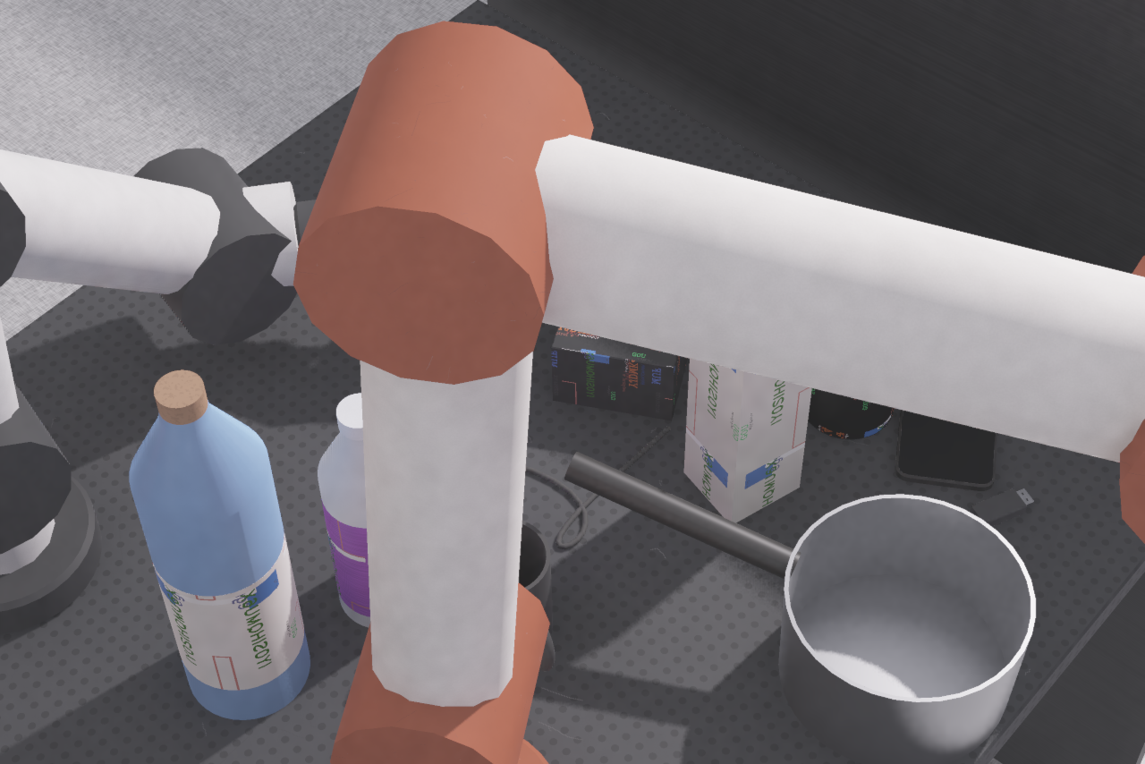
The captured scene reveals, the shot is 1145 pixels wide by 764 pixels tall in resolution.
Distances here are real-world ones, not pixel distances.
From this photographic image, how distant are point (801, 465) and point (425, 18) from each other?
1.65 meters

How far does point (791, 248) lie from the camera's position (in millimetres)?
845

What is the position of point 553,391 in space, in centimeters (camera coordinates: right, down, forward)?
(-1.5, 0.7, 157.6)

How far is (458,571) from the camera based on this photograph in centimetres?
102.7

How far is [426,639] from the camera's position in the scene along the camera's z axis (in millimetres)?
1078

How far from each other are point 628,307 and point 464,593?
0.26 m

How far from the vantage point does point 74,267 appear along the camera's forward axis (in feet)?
4.40

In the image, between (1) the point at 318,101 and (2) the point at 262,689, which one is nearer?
(2) the point at 262,689

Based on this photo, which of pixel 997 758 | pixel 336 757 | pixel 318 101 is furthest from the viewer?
pixel 318 101

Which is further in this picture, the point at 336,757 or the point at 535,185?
the point at 336,757

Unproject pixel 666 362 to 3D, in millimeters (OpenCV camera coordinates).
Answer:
(73, -15, 1524)

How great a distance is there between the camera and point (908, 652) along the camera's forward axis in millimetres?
1425

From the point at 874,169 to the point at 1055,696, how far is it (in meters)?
0.63

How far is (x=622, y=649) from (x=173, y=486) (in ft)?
1.24

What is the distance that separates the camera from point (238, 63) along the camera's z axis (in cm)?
292.3

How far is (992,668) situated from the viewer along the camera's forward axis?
55.71 inches

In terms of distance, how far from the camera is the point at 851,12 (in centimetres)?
161.8
